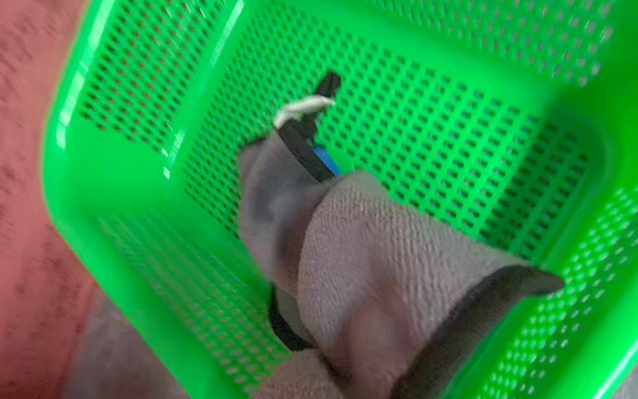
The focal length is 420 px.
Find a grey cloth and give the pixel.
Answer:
[375,269]

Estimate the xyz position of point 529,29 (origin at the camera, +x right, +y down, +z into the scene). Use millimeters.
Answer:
(105, -78, 219)

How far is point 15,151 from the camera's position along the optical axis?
1.179 feet

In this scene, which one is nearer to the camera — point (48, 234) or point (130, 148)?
point (130, 148)

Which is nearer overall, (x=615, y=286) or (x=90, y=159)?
(x=615, y=286)

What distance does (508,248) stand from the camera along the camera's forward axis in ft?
0.807

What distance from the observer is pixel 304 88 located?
334 mm

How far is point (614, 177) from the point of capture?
0.220m

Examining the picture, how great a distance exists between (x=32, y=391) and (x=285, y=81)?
40.5 cm

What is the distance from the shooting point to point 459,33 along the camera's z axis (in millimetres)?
263

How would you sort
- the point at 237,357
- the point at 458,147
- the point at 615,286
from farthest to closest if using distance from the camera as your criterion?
1. the point at 458,147
2. the point at 237,357
3. the point at 615,286

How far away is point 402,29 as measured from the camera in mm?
301

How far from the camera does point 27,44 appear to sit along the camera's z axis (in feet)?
1.135

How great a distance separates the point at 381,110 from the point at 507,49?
0.084 metres

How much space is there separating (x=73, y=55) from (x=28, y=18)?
5.9cm

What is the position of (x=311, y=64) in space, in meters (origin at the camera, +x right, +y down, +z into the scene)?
(-0.006, -0.093, 0.333)

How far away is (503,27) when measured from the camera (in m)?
0.233

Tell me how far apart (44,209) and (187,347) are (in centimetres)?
24.9
